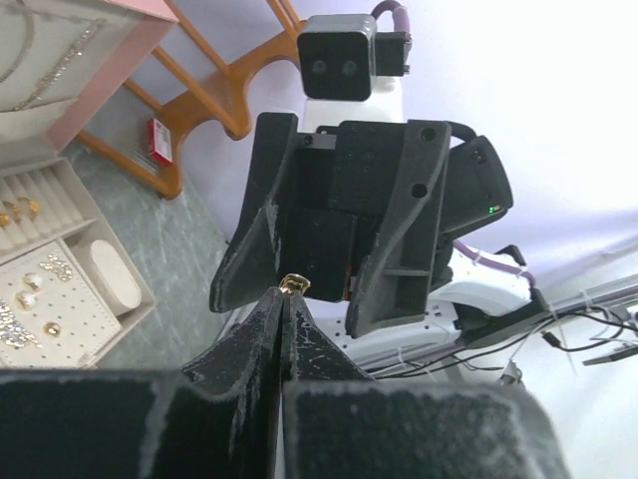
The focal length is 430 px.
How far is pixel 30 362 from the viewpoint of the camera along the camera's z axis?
0.948 ft

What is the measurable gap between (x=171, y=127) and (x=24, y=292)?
1.475 feet

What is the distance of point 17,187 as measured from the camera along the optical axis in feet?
1.144

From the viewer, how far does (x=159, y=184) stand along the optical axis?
630 millimetres

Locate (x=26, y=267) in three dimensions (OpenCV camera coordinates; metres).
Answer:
(-0.226, 0.022, 0.321)

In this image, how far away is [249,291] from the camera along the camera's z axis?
192 millimetres

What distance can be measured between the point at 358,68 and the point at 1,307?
28.6 centimetres

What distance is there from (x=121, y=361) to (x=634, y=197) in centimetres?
88.3

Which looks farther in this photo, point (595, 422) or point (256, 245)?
point (595, 422)

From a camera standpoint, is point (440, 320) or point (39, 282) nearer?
point (39, 282)

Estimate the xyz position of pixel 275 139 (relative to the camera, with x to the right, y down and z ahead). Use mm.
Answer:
(-23, -53, 229)

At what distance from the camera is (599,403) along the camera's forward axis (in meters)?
1.080

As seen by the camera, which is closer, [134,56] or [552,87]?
[134,56]

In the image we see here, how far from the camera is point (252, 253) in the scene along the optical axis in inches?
7.45

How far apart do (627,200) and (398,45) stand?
76.8cm

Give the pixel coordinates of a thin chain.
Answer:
(51, 75)

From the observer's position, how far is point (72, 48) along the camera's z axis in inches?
11.94

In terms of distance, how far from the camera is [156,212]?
63.0 centimetres
